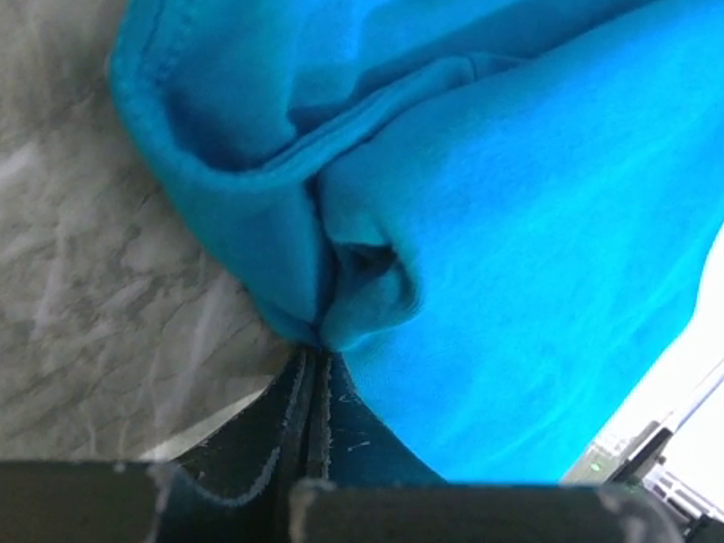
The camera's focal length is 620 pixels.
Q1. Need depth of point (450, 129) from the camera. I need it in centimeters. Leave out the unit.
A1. 11.2

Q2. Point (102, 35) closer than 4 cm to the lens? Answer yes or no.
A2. No.

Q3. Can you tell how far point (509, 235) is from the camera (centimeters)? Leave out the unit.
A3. 12.9

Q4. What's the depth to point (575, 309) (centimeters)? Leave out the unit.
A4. 19.6

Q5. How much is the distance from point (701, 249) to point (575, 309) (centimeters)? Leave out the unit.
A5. 8.3

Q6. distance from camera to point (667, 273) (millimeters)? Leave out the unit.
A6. 231

